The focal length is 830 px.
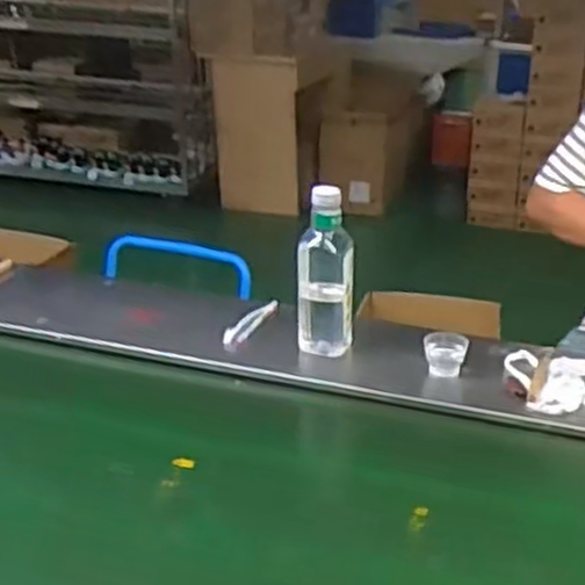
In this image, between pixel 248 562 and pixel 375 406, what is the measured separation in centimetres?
32.9

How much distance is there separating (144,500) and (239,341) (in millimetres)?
383

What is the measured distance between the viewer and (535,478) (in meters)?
1.070

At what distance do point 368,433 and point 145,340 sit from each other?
1.738 feet

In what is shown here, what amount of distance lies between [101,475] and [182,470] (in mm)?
92

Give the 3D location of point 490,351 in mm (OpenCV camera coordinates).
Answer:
(300, 88, 1239)

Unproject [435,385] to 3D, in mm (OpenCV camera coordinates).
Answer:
(209, 136, 1198)

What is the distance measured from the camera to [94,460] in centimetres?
103.3

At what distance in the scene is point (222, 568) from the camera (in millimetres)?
883

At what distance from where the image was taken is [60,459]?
1032 mm

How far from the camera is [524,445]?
1080 mm

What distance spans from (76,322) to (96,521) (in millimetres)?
553

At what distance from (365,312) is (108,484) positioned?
3.567 ft

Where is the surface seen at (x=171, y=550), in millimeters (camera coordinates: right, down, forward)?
(-131, 280, 906)

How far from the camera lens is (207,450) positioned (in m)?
1.068

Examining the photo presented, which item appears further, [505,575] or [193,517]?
[193,517]

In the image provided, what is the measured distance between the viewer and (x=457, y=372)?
3.921ft

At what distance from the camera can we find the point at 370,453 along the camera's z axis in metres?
1.083

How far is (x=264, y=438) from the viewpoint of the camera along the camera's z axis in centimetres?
112.1
